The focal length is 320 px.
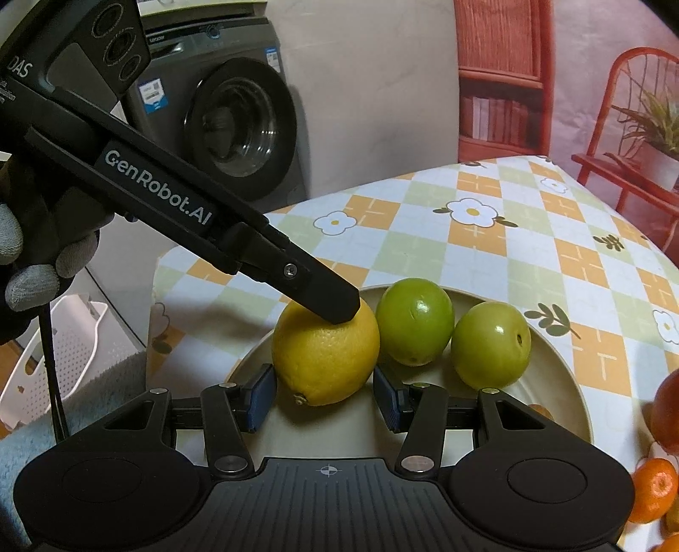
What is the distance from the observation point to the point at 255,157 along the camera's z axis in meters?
0.989

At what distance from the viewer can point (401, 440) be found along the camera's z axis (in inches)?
5.96

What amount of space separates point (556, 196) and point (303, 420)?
38.6 cm

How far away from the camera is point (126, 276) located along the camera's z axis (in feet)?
2.425

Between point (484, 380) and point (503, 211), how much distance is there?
0.227 meters

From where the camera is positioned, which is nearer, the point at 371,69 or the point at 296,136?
the point at 371,69

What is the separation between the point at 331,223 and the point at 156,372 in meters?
0.207

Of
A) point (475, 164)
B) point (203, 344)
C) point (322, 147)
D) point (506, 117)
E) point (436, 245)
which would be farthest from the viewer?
point (322, 147)

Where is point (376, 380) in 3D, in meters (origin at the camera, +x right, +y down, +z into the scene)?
(0.022, 0.036, 0.135)

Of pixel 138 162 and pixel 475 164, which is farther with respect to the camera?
pixel 475 164

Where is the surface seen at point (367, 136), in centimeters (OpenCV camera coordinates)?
(15.0, -56.5, 101.7)

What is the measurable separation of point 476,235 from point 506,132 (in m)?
0.484

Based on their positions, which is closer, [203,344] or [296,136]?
[203,344]

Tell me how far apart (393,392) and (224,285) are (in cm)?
19.7

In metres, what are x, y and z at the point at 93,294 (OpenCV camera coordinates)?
(-0.573, -0.006, 0.631)

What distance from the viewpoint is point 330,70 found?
0.884 metres

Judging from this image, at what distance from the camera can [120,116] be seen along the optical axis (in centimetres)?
56.7

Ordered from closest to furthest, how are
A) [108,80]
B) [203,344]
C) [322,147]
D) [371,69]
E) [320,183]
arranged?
[108,80]
[203,344]
[371,69]
[322,147]
[320,183]

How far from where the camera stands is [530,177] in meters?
0.343

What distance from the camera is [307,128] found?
109.1 cm

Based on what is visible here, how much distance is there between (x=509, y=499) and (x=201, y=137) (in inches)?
35.92

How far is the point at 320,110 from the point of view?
1014 mm

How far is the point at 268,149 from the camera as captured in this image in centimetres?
99.1
